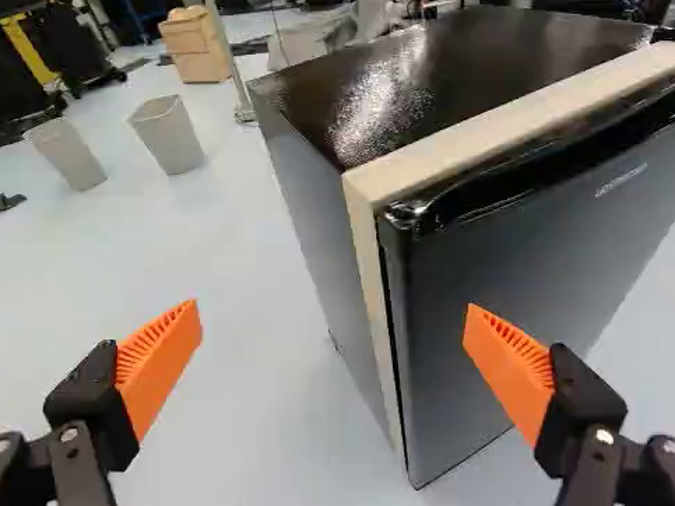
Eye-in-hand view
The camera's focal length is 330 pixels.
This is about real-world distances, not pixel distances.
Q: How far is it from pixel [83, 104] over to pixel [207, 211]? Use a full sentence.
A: A straight line from pixel [83, 104] to pixel [207, 211] would be 3.22 metres long.
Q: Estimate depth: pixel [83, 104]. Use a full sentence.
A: Pixel [83, 104] sits 3.59 metres from the camera.
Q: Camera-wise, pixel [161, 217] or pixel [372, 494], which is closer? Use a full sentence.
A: Between pixel [161, 217] and pixel [372, 494], the one that comes first in depth is pixel [372, 494].
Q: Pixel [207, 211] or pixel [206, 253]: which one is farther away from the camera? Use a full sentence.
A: Between pixel [207, 211] and pixel [206, 253], the greater distance from the camera belongs to pixel [207, 211].
